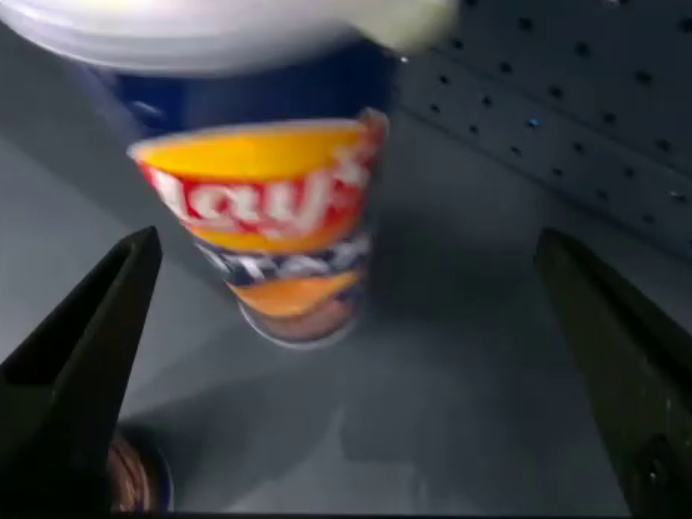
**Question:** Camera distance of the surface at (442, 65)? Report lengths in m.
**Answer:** 0.261 m.

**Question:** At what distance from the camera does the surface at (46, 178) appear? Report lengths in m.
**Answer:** 0.277 m.

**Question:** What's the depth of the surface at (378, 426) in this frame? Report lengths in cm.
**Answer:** 23.4 cm.

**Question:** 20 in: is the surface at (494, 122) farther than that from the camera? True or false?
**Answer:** False.

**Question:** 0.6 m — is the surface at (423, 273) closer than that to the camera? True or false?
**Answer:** True.

